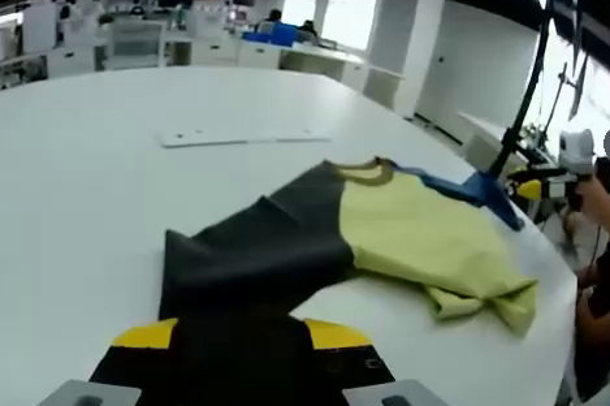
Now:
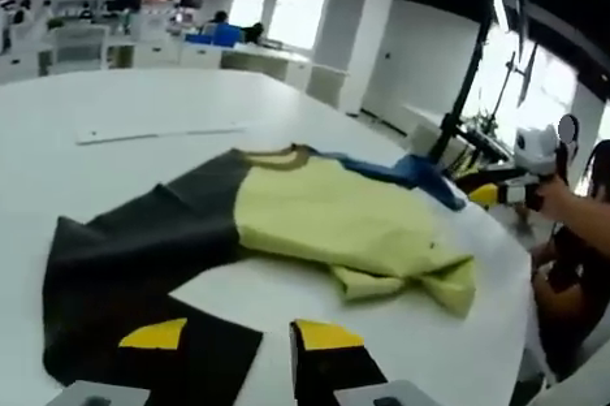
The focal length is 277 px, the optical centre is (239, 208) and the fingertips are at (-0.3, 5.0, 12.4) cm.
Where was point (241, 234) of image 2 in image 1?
[355, 255]
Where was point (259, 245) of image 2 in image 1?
[366, 264]
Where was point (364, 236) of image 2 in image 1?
[454, 258]
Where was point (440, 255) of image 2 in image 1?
[512, 279]
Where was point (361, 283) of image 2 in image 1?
[450, 304]
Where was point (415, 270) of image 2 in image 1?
[492, 292]
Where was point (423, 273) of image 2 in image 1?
[497, 296]
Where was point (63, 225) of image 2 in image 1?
[172, 240]
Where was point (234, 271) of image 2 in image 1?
[343, 290]
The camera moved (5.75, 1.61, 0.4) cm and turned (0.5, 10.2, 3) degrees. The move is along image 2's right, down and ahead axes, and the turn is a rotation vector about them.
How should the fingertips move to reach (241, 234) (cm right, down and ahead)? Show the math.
Same point in image 1: (355, 255)
Lens distortion: too large to triangulate
Depth by eye ~ 22.7 cm
Right of the camera = (x - centre x) * depth / focal length = (241 - 239) * 22.7 / 277 = 0.2 cm
Down from the camera = (y - centre y) * depth / focal length = (234 - 208) * 22.7 / 277 = 2.1 cm
From the fingertips = (right, down, depth) - fingertips = (0.2, 2.1, 22.7) - (-0.3, 5.0, 12.4) = (0.5, -2.9, 10.3) cm
Would closing now pinch that exact spot? no
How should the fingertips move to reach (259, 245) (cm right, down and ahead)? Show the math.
Same point in image 1: (366, 264)
Lens distortion: too large to triangulate
Depth by eye ~ 23.0 cm
Right of the camera = (x - centre x) * depth / focal length = (259 - 239) * 23.0 / 277 = 1.7 cm
Down from the camera = (y - centre y) * depth / focal length = (245 - 208) * 23.0 / 277 = 3.1 cm
From the fingertips = (right, down, depth) - fingertips = (1.7, 3.1, 23.0) - (-0.3, 5.0, 12.4) = (2.0, -1.9, 10.6) cm
Would closing now pinch that exact spot? no
